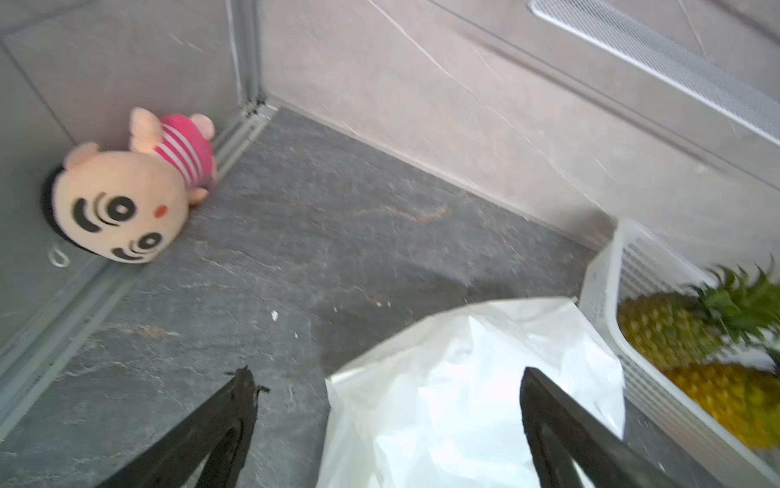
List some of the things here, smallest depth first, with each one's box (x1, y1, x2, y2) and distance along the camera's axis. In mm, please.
plush doll: [41, 108, 216, 263]; 262 mm
white plastic basket: [578, 220, 780, 488]; 494 mm

